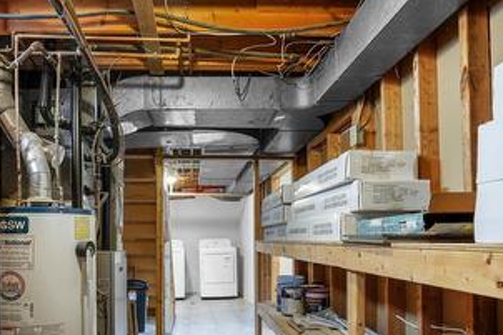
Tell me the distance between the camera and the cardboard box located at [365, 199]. Close to 7.2 ft.
